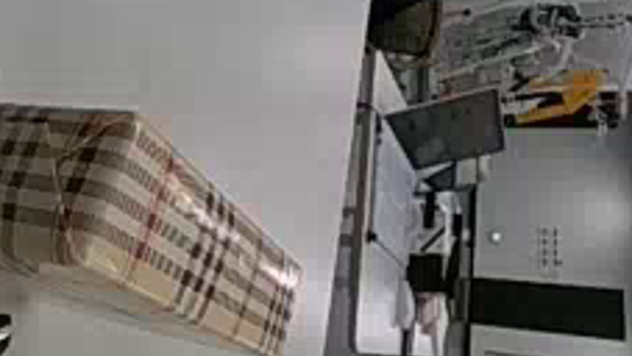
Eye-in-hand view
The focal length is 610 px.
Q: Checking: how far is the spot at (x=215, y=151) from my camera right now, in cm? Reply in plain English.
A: The spot at (x=215, y=151) lies at roughly 36.3 cm from the camera.
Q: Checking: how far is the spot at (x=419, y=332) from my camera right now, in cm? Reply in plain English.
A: The spot at (x=419, y=332) lies at roughly 169.0 cm from the camera.
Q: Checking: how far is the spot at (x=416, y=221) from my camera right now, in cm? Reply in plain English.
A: The spot at (x=416, y=221) lies at roughly 148.6 cm from the camera.
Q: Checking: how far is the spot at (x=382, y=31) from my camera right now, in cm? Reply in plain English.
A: The spot at (x=382, y=31) lies at roughly 162.0 cm from the camera.
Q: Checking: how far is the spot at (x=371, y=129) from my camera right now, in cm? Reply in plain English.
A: The spot at (x=371, y=129) lies at roughly 118.2 cm from the camera.
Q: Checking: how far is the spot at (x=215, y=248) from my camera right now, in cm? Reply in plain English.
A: The spot at (x=215, y=248) lies at roughly 14.1 cm from the camera.
